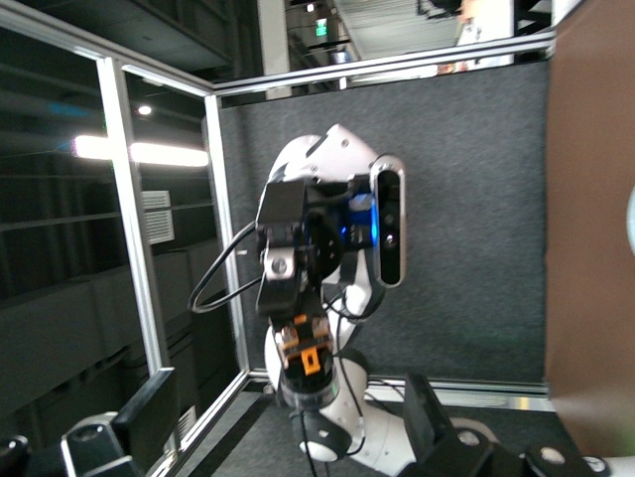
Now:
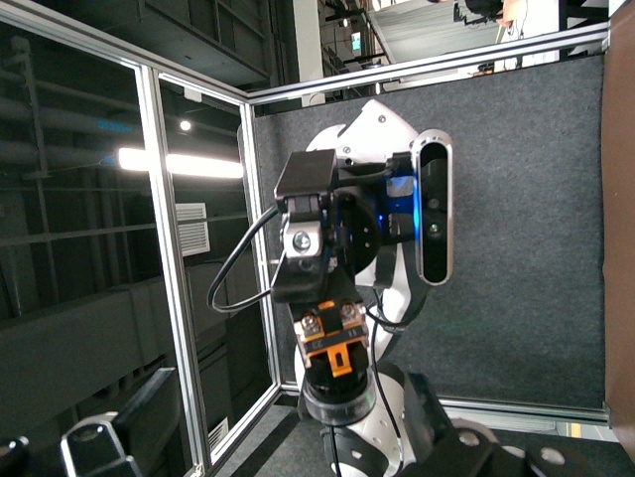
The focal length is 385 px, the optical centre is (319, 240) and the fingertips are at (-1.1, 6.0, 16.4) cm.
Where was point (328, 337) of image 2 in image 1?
[302, 344]
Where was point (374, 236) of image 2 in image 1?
[338, 246]
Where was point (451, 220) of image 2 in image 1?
[404, 230]
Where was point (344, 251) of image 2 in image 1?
[313, 267]
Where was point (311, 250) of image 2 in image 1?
[286, 273]
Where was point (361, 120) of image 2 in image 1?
[327, 144]
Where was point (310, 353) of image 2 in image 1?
[287, 356]
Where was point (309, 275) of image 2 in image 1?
[285, 294]
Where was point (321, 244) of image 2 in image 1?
[295, 267]
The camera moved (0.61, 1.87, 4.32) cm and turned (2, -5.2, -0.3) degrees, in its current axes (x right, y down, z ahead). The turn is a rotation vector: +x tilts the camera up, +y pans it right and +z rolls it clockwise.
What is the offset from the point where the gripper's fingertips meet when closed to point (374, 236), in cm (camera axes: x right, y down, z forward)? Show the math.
In image 1: (338, 246)
Lens distortion: small
Without the rotation = (338, 246) rotated by (-2, 5.2, 0.3) degrees = (373, 260)
Shift in y = 260 − 236 = 24 px
Pixels from centre = 260 − 240 = 20 px
Depth = (focal length × move down − pixels from centre × move ahead) ÷ shift = (385 × 1.87 − 20 × 4.32) ÷ 24 = (719.95 − 86.4) ÷ 24 = 633.55 ÷ 24 = 26.4 cm
Right of the camera = (x − centre x) × depth ÷ focal length = (374 − 319) × 26.4 ÷ 385 = 3.8 cm
Down from the camera = (y − centre y) × depth ÷ focal length = (236 − 240) × 26.4 ÷ 385 = -0.3 cm
Offset = (right, down, depth) − fingertips = (3.8, -0.3, 26.4) − (-1.1, 6.0, 16.4) = (4.9, -6.3, 10.0) cm
Between the fingers? no
